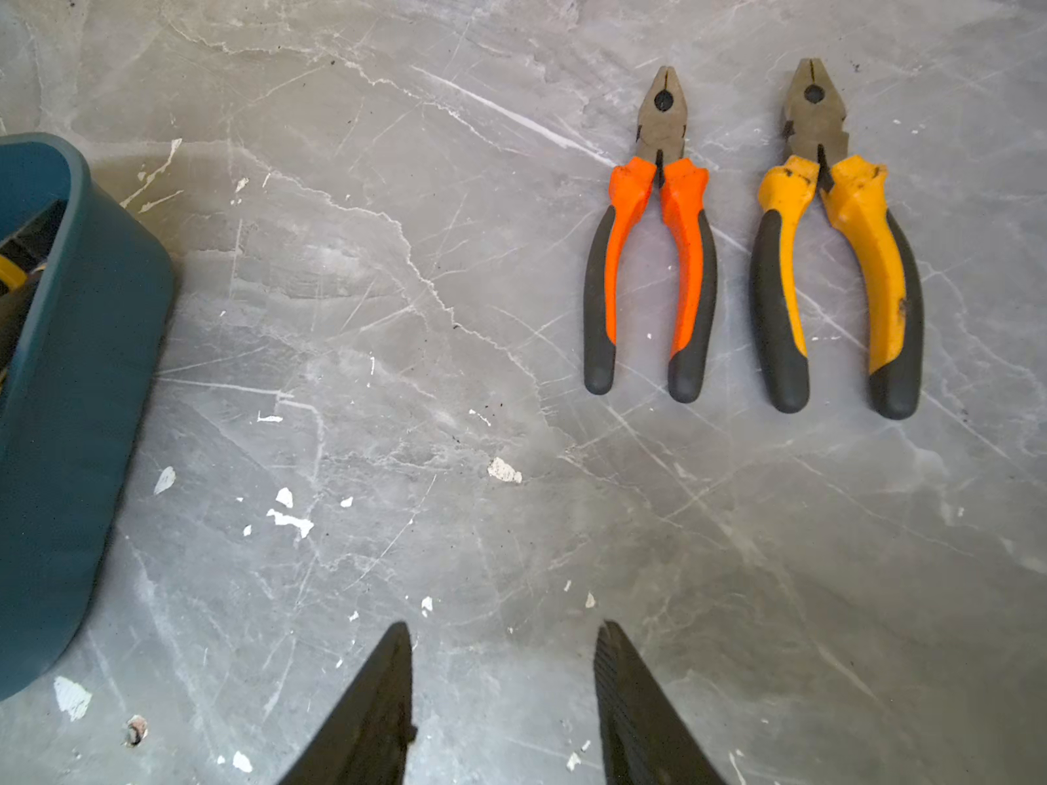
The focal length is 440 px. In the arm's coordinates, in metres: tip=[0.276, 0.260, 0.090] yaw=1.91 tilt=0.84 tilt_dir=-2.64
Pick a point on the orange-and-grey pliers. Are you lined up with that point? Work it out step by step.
Orange-and-grey pliers: at (658, 168)
Going straight down, the gripper lands at: (534, 616)
Offset right in the image ≈ 0.065 m
Offset up in the image ≈ 0.191 m
Image right, in the arm's axes = (cos(yaw), sin(yaw)) = (cos(1.91), sin(1.91)) = (-0.333, 0.943)
Image up, in the arm's axes = (-sin(yaw), cos(yaw)) = (-0.943, -0.333)
Move = offset right * image right + offset up * image up = 0.065 * (-0.333, 0.943) + 0.191 * (-0.943, -0.333) = (-0.202, -0.002) m
New position = tip + move = (0.276, 0.260) + (-0.202, -0.002) = (0.074, 0.258) m
Length of the move = sqrt((-0.202)^2 + (-0.002)^2) = 0.202 m
Lined up (within 0.02 m)? 0.202 >= 0.02, so no
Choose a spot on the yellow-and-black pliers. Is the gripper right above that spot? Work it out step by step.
Yellow-and-black pliers: at (819, 168)
Going straight down, the gripper lands at: (534, 616)
Offset right in the image ≈ 0.129 m
Offset up in the image ≈ 0.170 m
Image right, in the arm's axes = (cos(yaw), sin(yaw)) = (cos(1.91), sin(1.91)) = (-0.333, 0.943)
Image up, in the arm's axes = (-sin(yaw), cos(yaw)) = (-0.943, -0.333)
Move = offset right * image right + offset up * image up = 0.129 * (-0.333, 0.943) + 0.170 * (-0.943, -0.333) = (-0.203, 0.065) m
New position = tip + move = (0.276, 0.260) + (-0.203, 0.065) = (0.073, 0.325) m
Length of the move = sqrt((-0.203)^2 + 0.065^2) = 0.213 m
Lined up (within 0.02 m)? 0.213 >= 0.02, so no
